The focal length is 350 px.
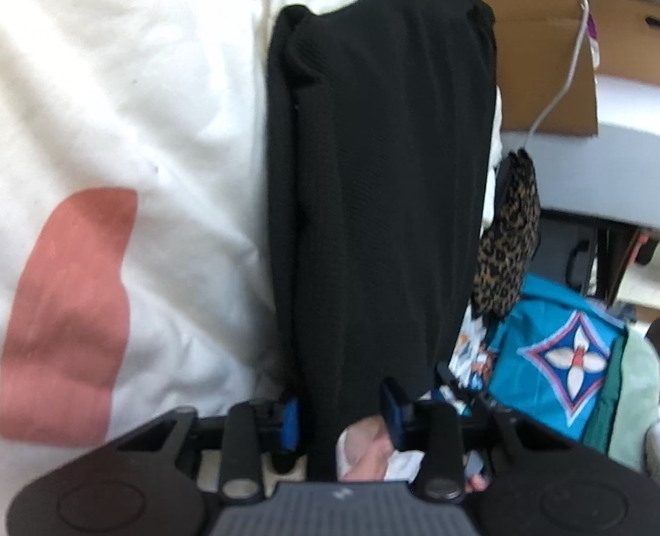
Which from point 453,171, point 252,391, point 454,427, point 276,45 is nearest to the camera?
point 454,427

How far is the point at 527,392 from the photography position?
1.762 feet

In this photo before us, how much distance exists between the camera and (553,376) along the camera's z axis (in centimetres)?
52.5

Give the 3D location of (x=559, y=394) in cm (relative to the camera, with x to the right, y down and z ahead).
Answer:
(42.7, 22.4, 49.8)

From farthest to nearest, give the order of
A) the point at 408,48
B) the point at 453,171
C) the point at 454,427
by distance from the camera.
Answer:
the point at 453,171 → the point at 408,48 → the point at 454,427

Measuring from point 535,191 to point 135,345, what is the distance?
59.7cm

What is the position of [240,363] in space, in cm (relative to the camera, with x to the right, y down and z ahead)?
(-4.0, 4.2, 14.6)

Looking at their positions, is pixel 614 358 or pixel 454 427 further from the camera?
pixel 614 358

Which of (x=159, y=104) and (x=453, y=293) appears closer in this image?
(x=159, y=104)

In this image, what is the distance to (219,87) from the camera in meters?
0.11

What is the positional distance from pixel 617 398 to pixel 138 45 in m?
0.74

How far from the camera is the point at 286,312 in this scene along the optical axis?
0.15 metres

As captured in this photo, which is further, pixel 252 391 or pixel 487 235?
pixel 487 235

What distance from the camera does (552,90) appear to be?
18.16 inches

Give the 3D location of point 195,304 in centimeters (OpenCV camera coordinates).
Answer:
(-5.1, 1.3, 12.3)

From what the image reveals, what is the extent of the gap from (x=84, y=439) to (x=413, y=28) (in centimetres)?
31.5

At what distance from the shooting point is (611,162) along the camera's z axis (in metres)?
0.49

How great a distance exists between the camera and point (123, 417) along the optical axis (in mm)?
100

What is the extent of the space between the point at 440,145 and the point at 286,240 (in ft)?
0.64

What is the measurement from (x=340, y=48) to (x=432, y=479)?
0.614 ft

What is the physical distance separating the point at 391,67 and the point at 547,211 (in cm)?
82.4

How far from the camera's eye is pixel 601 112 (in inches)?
18.42

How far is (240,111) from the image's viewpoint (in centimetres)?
12.1
